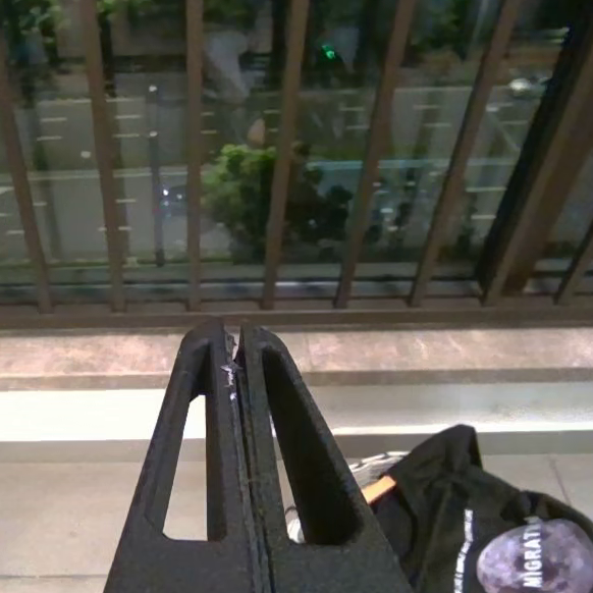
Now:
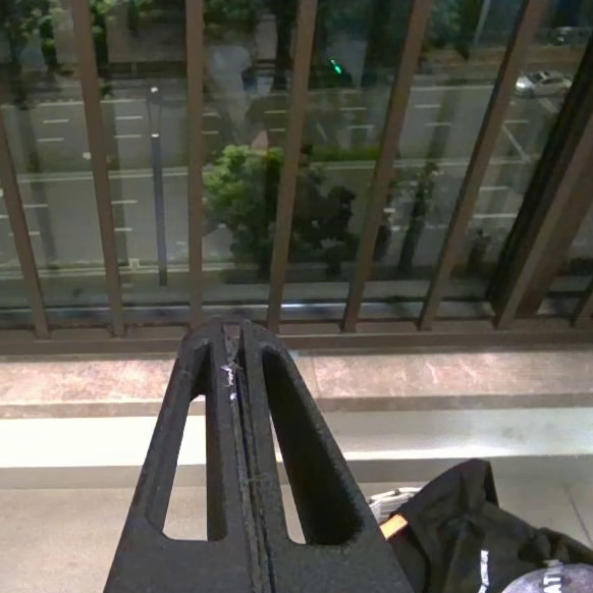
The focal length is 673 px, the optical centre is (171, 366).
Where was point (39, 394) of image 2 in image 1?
[42, 367]
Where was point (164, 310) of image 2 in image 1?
[163, 287]
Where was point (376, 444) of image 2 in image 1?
[367, 417]
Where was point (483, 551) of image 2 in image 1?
[467, 510]
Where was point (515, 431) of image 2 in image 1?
[501, 405]
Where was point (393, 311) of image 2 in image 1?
[384, 289]
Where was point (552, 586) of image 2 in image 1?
[532, 540]
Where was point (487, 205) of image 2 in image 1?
[474, 184]
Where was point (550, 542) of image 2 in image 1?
[531, 501]
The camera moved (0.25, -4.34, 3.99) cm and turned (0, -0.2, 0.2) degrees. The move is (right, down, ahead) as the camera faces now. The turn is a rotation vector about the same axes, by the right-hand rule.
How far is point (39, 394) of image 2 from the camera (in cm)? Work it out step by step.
Match in image 1: (42, 367)
Lens distortion: small
Corrected for the turn = (42, 367) rotated by (0, 0.2, -0.2) degrees = (44, 367)
Shift in y = 367 - 394 = -27 px
Pixels from centre = 367 - 366 = 1 px
Depth = (focal length * move down - pixels from centre * move ahead) / shift = (673 * (-4.34) - 1 * 3.99) / (-27) = (-2920.82 - 3.99) / (-27) = -2924.81 / (-27) = 108.3 cm
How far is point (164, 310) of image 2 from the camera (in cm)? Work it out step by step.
Match in image 1: (163, 287)
Lens distortion: small
Corrected for the turn = (163, 287) rotated by (0, 0.2, -0.2) degrees = (165, 287)
Shift in y = 287 - 310 = -23 px
Pixels from centre = 287 - 366 = -79 px
Depth = (focal length * move down - pixels from centre * move ahead) / shift = (673 * (-4.34) - (-79) * 3.99) / (-23) = (-2920.82 - (-315.21)) / (-23) = -2605.61 / (-23) = 113.3 cm
